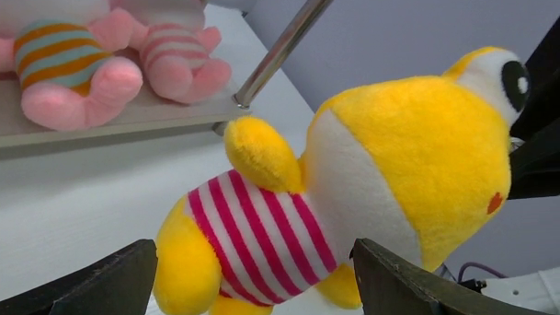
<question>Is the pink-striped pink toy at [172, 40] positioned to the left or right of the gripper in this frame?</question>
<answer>Left</answer>
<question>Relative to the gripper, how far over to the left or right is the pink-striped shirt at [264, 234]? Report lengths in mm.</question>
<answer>Right: 4 mm</answer>
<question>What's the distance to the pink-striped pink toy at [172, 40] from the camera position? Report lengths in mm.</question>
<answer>394 mm</answer>
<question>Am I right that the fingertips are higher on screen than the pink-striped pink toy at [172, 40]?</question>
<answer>No</answer>
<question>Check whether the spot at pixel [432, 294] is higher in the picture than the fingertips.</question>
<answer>No</answer>
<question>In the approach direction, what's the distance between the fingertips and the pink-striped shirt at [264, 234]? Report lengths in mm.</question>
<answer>12 mm</answer>
